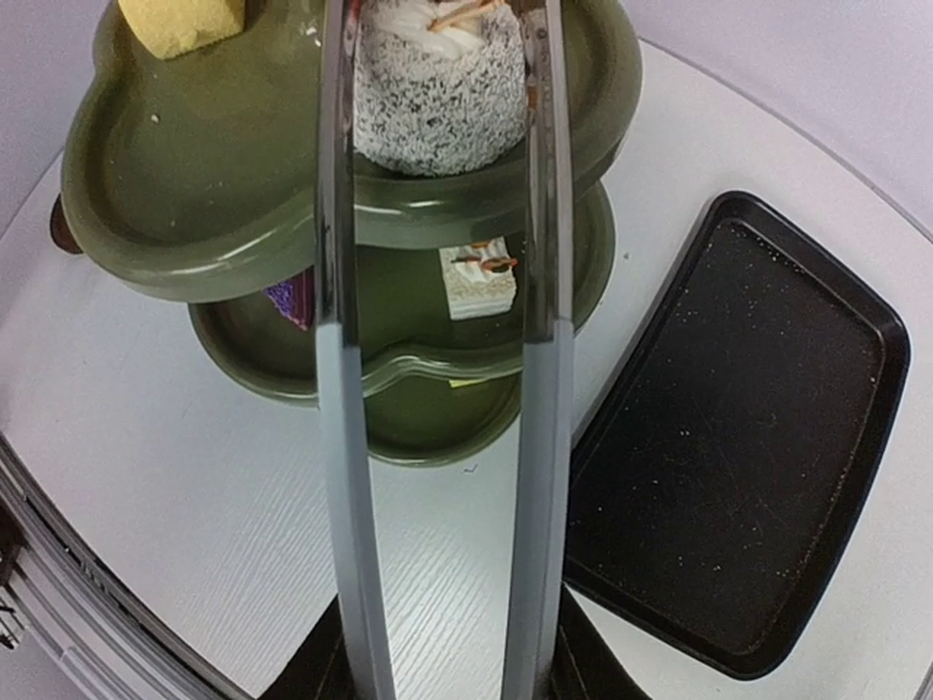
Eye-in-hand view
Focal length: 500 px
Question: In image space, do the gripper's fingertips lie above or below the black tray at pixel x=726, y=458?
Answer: below

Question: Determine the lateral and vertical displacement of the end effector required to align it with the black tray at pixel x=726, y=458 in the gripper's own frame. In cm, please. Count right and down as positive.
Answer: [20.6, 13.3]

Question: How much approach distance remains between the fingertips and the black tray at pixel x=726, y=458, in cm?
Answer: 20.1

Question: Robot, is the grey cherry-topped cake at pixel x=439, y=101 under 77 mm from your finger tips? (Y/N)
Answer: N

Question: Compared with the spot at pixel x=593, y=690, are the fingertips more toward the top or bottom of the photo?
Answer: top

